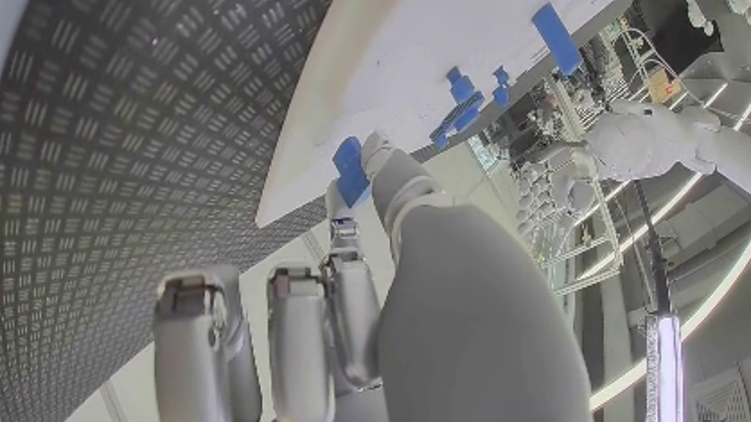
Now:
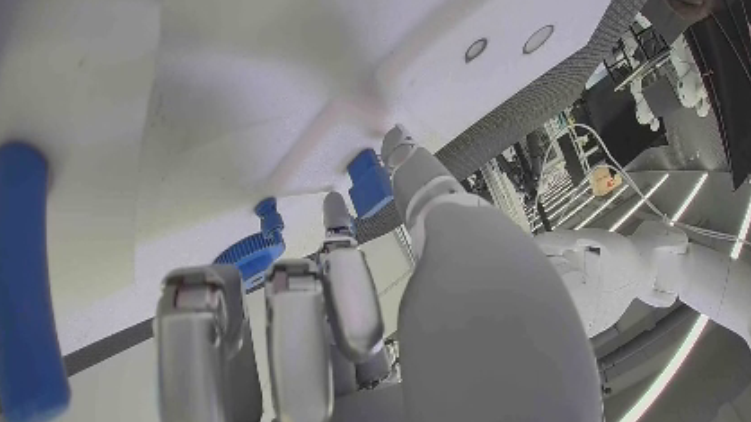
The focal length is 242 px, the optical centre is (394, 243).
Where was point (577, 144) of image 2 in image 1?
[632, 48]
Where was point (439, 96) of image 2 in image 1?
[572, 17]
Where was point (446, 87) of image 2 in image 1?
[576, 14]
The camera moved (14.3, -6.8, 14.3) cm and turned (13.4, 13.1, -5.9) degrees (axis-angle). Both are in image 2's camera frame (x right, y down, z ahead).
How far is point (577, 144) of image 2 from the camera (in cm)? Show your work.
Match in image 1: (632, 48)
Lens distortion: too large to triangulate
Depth by eye ≈ 325.7 cm
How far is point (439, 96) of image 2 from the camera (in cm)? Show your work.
Match in image 1: (572, 17)
Lens distortion: too large to triangulate
Depth by eye ≈ 12.6 cm
